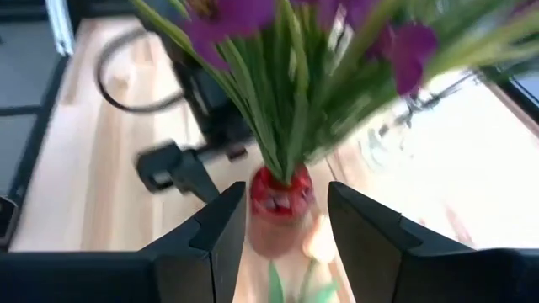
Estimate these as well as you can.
claw alignment to the red vase: Left by 0.1 centimetres and down by 4.7 centimetres
fingers to the red vase forward along the gripper's pointing direction: 7.2 centimetres
